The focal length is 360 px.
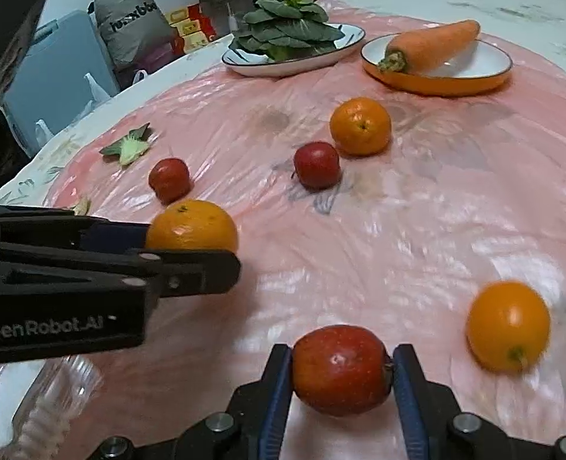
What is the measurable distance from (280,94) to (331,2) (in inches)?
13.99

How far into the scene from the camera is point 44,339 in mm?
71

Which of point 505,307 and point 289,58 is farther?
point 289,58

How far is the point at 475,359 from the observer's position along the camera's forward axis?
134 millimetres

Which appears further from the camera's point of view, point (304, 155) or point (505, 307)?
point (304, 155)

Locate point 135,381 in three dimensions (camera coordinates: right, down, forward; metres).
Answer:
(-0.081, 0.077, 0.168)

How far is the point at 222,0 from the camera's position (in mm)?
1610

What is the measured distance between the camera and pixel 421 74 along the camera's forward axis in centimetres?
31.0

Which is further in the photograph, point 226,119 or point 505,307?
point 226,119

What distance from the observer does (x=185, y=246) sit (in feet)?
0.490

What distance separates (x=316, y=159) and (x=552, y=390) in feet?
0.630

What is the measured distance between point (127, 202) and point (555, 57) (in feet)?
1.726

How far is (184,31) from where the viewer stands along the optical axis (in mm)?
1590

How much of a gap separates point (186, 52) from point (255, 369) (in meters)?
1.792

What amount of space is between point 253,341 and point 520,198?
18.1 cm

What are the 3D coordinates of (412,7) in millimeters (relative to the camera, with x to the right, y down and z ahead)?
(223, -429, 558)

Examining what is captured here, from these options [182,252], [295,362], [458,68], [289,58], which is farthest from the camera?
[289,58]

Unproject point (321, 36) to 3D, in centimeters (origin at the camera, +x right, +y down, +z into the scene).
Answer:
(3.7, -23.4, 39.0)

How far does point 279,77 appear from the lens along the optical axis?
395 millimetres

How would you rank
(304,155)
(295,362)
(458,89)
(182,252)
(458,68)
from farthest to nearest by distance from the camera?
(458,68) → (458,89) → (304,155) → (182,252) → (295,362)

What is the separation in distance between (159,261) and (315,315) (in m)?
0.083

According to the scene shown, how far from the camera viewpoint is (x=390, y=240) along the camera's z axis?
0.194 metres

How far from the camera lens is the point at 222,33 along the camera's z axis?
5.639ft
